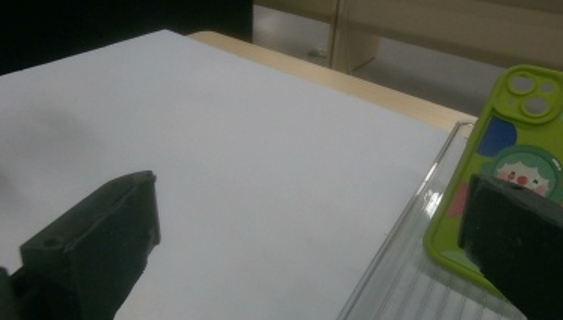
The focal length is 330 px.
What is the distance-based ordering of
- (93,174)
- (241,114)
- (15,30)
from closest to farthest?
(93,174)
(241,114)
(15,30)

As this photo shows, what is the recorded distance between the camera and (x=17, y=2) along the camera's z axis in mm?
759

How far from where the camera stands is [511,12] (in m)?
1.267

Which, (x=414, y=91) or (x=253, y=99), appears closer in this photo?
(x=253, y=99)

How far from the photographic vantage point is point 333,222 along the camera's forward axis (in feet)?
0.855

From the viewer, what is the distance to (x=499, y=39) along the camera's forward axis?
4.391 ft

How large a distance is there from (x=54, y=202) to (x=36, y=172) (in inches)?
2.05

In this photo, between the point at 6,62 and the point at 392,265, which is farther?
the point at 6,62

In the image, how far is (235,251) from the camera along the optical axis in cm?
23.6

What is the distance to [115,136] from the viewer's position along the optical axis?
343 millimetres

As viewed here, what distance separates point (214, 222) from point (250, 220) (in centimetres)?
2.8

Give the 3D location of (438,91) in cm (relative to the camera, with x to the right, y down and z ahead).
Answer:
(89.8, -39.0, 186.5)

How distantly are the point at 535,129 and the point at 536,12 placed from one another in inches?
54.27

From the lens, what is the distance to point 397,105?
17.58 inches

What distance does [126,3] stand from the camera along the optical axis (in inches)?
38.59

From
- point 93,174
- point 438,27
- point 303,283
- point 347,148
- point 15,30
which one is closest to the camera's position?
point 303,283

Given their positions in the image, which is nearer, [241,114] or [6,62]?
[241,114]

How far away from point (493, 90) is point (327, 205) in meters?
0.150

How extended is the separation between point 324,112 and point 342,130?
0.135ft

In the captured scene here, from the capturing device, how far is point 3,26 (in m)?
0.757

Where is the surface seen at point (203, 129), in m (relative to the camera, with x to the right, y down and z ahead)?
(-0.086, -0.034, 0.359)

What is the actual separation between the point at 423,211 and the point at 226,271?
16.7cm

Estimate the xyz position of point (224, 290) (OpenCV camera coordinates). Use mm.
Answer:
(-37, 86, 212)
